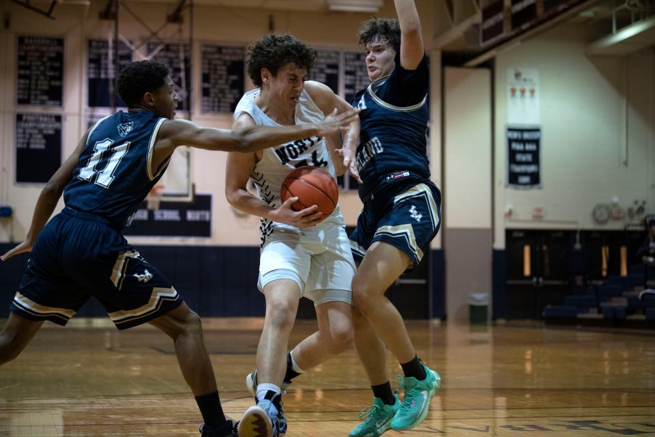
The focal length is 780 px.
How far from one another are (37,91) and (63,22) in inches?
56.4

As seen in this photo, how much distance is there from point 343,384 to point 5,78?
11371 millimetres

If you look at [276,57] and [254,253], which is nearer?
[276,57]

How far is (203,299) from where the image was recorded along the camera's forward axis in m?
15.5

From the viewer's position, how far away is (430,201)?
4086 millimetres

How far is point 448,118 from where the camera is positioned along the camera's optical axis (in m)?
16.8

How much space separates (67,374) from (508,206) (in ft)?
39.9

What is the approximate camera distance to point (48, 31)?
15.0m

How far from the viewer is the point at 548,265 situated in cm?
1719

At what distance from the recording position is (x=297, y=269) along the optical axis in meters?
3.76

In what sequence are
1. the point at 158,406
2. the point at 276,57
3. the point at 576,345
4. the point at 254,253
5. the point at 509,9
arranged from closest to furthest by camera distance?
the point at 276,57, the point at 158,406, the point at 576,345, the point at 509,9, the point at 254,253

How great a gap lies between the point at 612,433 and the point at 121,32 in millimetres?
13439

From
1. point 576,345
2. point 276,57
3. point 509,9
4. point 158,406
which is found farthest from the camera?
point 509,9

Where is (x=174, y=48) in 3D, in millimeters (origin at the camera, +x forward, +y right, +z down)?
(15469, -3032, -3356)

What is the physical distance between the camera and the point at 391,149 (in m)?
4.16

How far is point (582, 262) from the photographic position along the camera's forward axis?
17219mm

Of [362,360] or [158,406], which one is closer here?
[362,360]

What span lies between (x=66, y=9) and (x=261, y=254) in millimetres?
12876

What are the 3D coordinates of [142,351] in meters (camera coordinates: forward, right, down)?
(8.96, -2.12, 1.53)

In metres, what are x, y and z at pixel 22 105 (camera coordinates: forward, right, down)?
(14.88, -5.80, -2.15)

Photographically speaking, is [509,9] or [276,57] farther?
[509,9]

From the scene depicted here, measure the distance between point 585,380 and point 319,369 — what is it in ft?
7.59

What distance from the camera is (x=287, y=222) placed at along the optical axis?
363 cm
